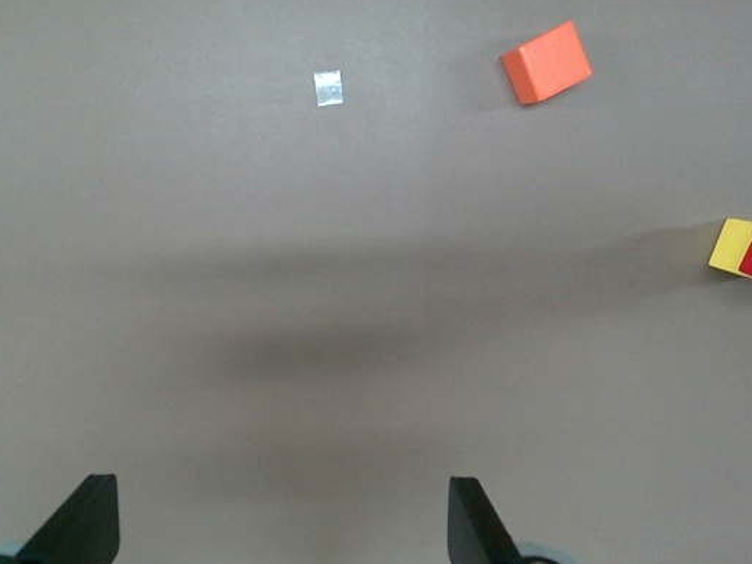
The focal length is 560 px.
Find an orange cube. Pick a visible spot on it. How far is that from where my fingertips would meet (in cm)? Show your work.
Where the fingertips would meet: at (285, 489), depth ≈ 16.4 cm
Orange cube: at (549, 64), depth ≈ 46.8 cm
Forward = object depth - fingertip depth = 46.8 - 16.4 = 30.4 cm
Right of the fingertips ≈ 20.3 cm
Down from the fingertips ≈ -24.1 cm
Total distance = √(forward² + right² + down²) = √(30.4² + 20.3² + (-24.1)²) = 43.8 cm
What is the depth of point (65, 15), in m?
0.501
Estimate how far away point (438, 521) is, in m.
0.625
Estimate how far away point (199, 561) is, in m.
0.636
